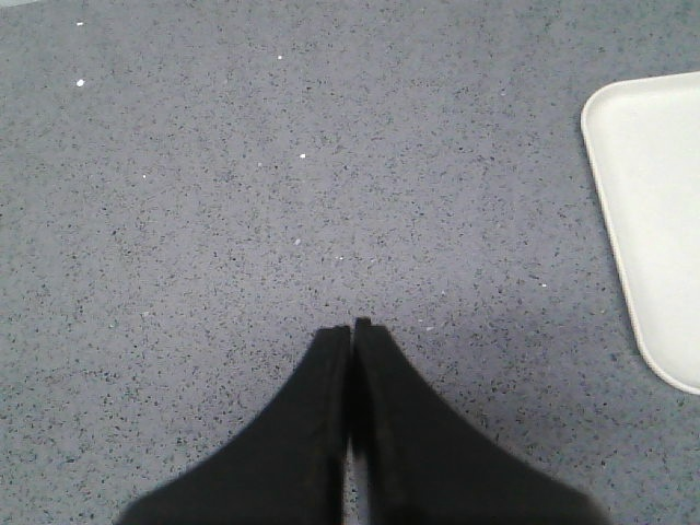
Point column 42, row 154 or point column 441, row 294: which one is farther away from the camera?
(A) point column 42, row 154 (B) point column 441, row 294
=> A
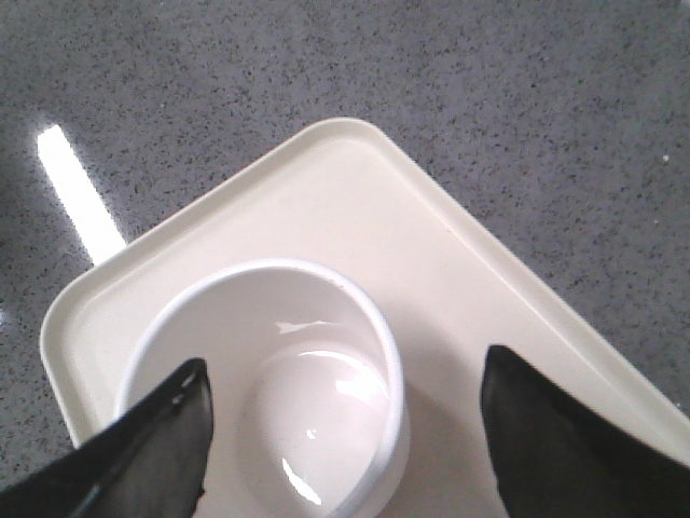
Point column 455, row 257 or point column 387, row 450: which one is farther away from the camera?
(A) point column 455, row 257 (B) point column 387, row 450
=> A
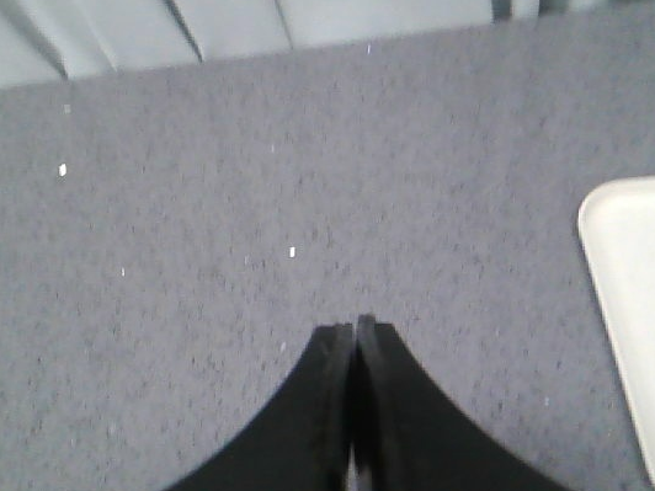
Point column 361, row 159 or point column 161, row 432: which one is farther away from the camera?
(A) point column 361, row 159 (B) point column 161, row 432
=> A
